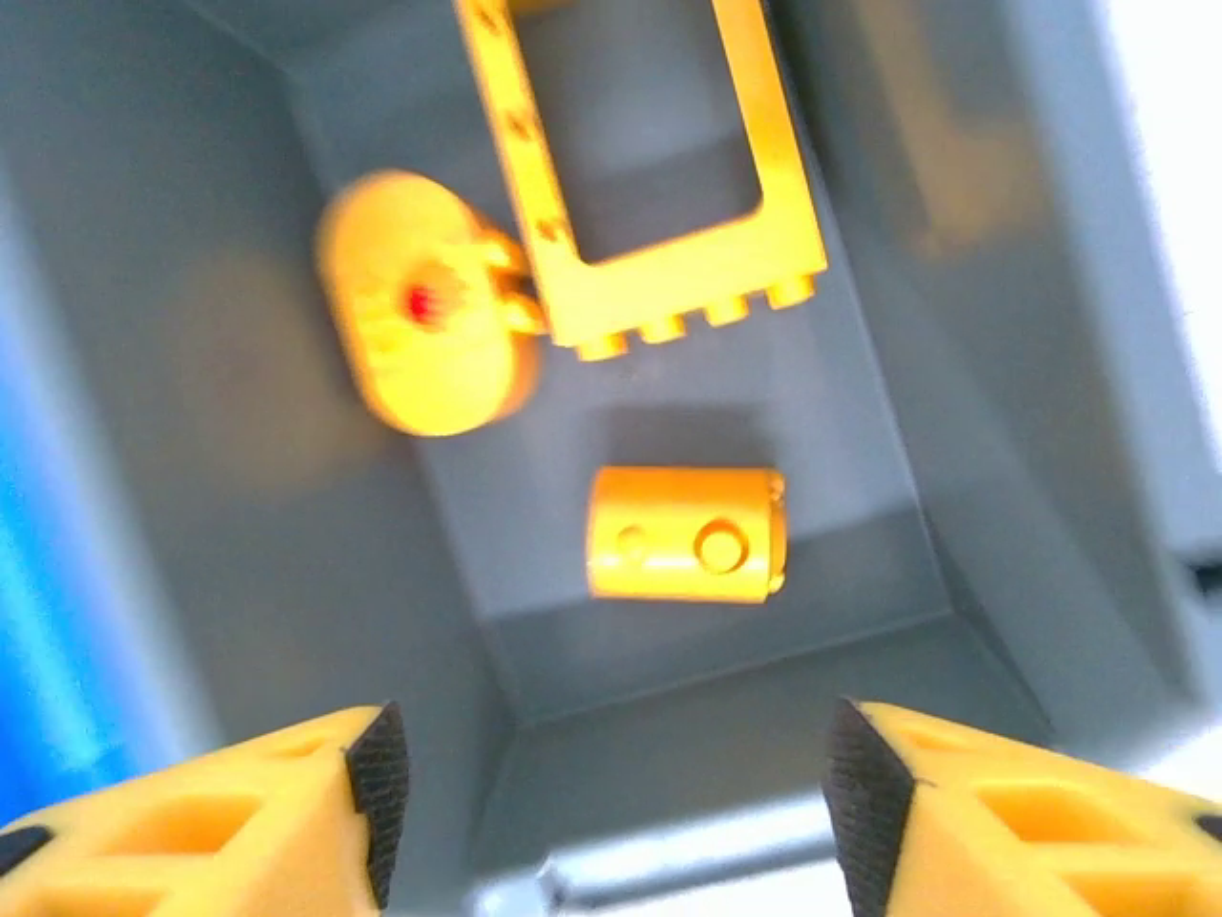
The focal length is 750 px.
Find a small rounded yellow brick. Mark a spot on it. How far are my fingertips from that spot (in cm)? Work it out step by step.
Where the fingertips would meet: at (614, 744), depth ≈ 9.3 cm
Small rounded yellow brick: at (686, 535), depth ≈ 18.1 cm
Forward = object depth - fingertip depth = 18.1 - 9.3 = 8.8 cm
Right of the fingertips ≈ 1.9 cm
Down from the fingertips ≈ -1.7 cm
Total distance = √(forward² + right² + down²) = √(8.8² + 1.9² + (-1.7)²) = 9.2 cm
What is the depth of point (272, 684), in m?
0.13
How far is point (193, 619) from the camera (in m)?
0.12
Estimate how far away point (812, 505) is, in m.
0.20
